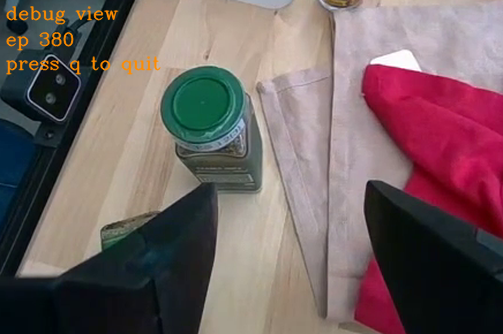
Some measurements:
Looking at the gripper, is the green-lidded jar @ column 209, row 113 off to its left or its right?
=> Left
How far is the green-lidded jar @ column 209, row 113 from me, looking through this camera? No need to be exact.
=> 7 inches
